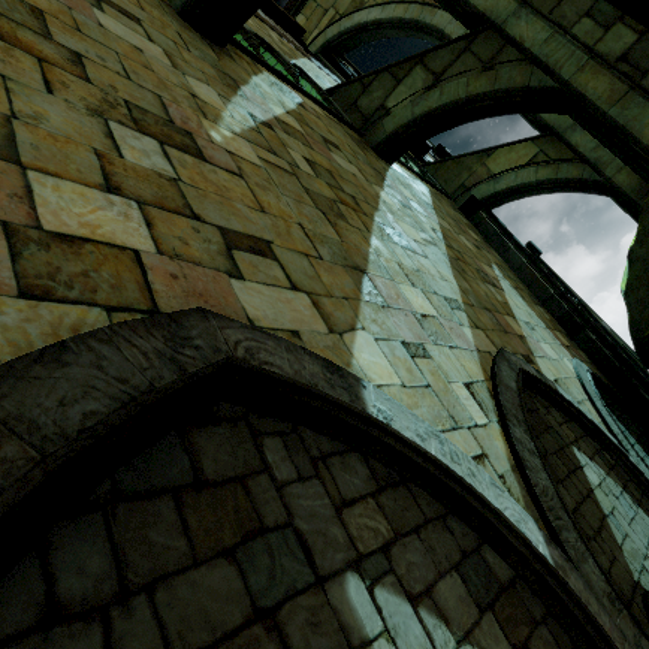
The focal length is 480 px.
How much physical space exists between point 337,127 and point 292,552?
7616 mm

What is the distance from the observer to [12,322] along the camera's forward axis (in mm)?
1655

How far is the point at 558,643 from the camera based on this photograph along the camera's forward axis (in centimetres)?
249

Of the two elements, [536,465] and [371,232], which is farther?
[371,232]

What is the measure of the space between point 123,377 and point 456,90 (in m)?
8.22

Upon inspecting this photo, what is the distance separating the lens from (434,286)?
17.9 ft

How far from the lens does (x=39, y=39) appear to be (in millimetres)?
3095

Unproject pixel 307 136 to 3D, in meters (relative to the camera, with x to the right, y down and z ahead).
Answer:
(-0.19, -2.45, 6.18)

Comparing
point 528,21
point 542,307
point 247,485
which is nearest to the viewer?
point 247,485

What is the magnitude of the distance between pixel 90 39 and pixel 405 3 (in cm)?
1372

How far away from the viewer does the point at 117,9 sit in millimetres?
4491

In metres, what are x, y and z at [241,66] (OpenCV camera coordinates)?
(-1.06, -3.41, 6.34)

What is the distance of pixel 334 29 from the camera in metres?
15.9

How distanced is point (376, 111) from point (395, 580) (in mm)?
8859

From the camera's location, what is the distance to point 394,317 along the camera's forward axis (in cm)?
393

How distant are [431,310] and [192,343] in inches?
125

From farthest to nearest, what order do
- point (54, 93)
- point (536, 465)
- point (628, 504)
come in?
point (628, 504) > point (536, 465) > point (54, 93)

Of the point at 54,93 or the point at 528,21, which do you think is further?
the point at 528,21

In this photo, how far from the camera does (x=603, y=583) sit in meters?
3.02

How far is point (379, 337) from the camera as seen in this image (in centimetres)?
347

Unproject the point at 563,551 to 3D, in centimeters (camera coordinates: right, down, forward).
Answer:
(157, 148, 304)

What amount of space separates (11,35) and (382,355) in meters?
2.92

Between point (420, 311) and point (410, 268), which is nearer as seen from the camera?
point (420, 311)
